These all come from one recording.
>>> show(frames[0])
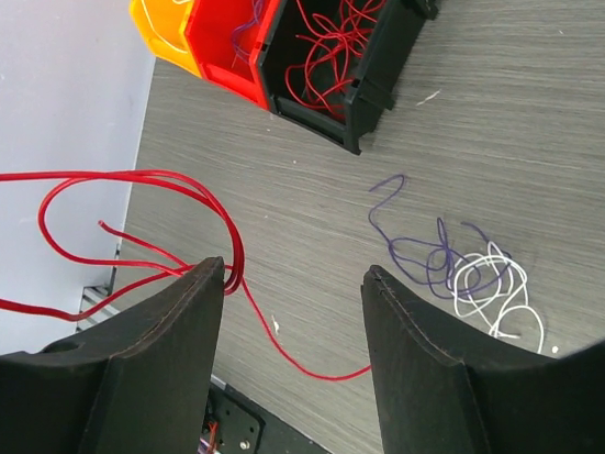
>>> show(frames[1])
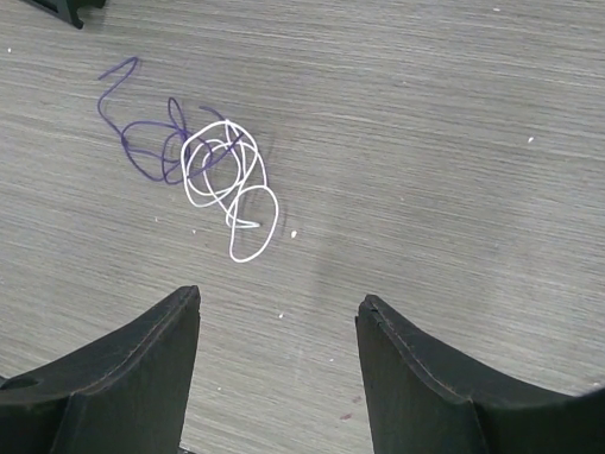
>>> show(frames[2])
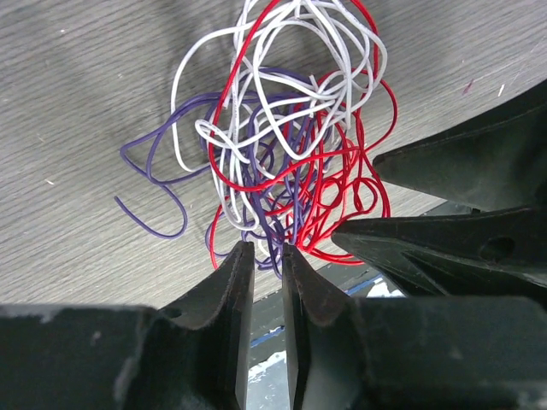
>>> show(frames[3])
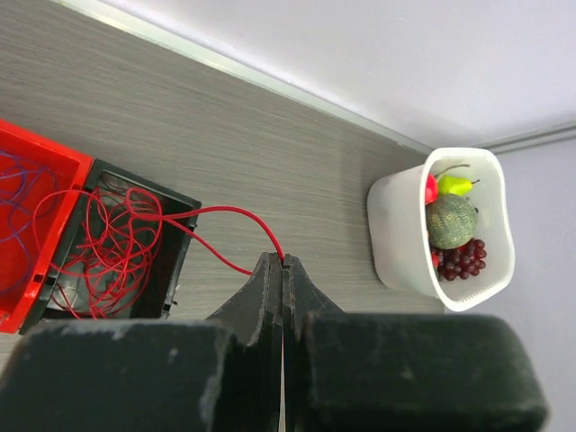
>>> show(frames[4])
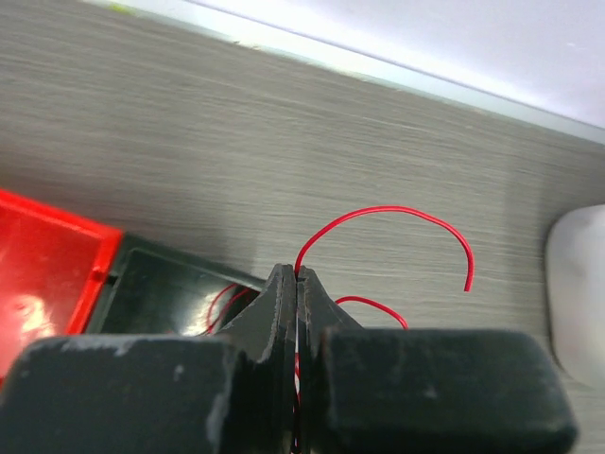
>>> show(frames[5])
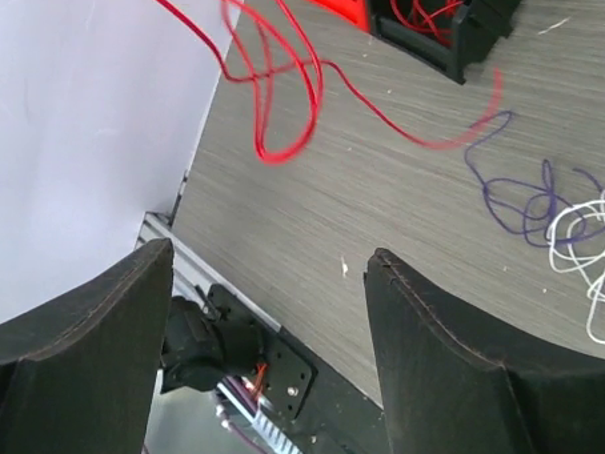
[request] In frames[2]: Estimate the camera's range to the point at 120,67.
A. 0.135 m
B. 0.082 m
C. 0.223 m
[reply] A
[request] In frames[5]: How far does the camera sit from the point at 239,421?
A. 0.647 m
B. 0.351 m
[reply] A
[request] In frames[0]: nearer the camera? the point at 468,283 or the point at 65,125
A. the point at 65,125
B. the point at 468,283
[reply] B
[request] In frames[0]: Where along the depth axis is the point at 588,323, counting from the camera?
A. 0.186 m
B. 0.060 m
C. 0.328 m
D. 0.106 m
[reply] C
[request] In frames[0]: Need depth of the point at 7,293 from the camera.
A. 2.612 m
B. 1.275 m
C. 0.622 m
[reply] C
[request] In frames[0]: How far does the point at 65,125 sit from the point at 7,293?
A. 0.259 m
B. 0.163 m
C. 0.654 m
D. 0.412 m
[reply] A
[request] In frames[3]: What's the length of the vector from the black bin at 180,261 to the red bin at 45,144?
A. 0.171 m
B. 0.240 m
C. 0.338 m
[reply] A
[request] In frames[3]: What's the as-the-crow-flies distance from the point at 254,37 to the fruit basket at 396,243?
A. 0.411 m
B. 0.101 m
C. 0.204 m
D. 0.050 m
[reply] A
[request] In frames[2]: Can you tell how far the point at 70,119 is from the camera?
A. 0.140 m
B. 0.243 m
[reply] A
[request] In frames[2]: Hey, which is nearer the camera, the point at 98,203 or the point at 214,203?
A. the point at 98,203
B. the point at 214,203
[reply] A
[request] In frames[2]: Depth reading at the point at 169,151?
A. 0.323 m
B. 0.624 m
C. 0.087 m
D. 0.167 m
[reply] D
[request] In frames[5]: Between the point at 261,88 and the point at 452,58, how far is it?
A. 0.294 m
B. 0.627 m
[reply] A
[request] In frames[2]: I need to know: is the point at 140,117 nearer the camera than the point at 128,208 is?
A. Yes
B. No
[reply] A
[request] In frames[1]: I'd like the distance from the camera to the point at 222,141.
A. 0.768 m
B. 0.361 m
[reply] B
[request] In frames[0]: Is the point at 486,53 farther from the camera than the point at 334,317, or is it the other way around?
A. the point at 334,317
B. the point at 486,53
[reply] A
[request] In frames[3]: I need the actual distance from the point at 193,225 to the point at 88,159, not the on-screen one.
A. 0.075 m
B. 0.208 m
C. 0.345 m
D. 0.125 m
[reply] D
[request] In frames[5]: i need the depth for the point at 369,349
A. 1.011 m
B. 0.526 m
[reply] B
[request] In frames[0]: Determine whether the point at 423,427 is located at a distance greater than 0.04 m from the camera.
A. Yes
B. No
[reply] A
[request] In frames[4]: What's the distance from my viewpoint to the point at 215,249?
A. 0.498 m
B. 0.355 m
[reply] B
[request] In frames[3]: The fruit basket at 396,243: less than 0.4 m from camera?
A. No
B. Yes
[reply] A
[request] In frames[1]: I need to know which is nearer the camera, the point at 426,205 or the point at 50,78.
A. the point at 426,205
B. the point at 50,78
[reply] A
